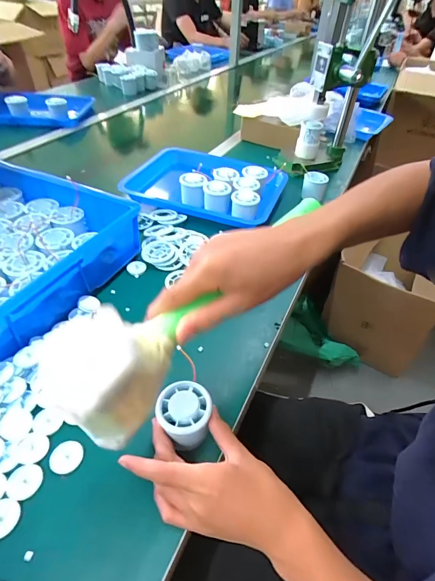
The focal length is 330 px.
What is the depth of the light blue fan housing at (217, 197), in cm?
71.1
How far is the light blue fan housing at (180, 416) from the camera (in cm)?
35.9
